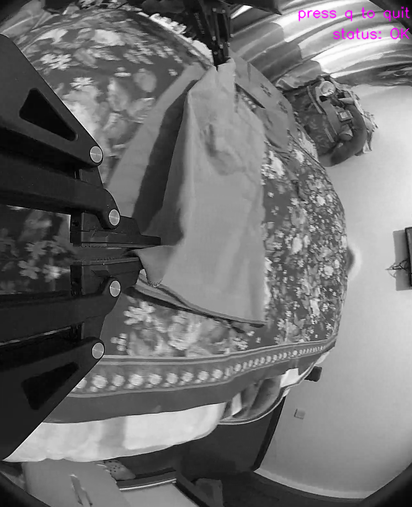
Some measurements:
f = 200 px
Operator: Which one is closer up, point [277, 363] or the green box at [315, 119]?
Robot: point [277, 363]
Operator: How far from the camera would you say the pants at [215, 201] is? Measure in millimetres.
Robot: 234 millimeters
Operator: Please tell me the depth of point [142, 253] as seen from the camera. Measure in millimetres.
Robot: 102 millimeters
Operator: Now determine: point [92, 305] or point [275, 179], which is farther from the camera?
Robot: point [275, 179]
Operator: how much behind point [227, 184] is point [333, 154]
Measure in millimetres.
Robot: 1087 millimeters
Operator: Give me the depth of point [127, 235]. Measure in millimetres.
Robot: 88 millimeters
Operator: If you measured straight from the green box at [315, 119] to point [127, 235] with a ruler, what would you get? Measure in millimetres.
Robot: 1719 millimeters
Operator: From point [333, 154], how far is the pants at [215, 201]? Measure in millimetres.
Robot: 1772 millimeters
